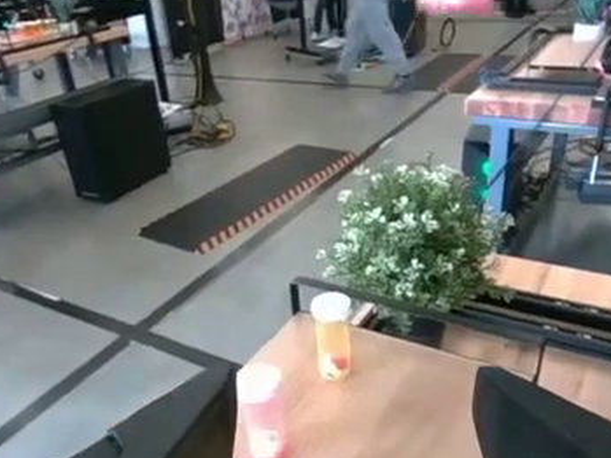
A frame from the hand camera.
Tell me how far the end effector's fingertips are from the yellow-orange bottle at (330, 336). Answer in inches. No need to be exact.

11 inches

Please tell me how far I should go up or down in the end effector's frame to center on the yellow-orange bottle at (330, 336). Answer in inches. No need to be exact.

down by 4 inches

